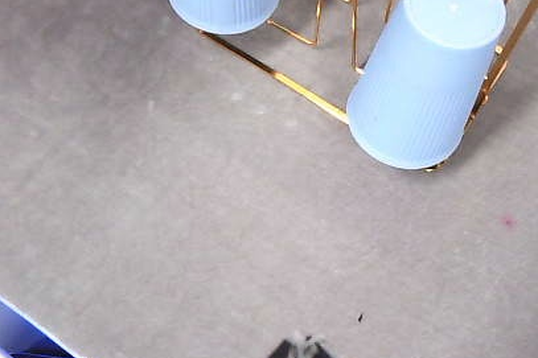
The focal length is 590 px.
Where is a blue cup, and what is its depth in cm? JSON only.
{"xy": [410, 102], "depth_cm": 35.4}
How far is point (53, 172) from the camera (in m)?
0.433
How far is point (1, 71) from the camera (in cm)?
45.5
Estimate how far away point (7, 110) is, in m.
0.446
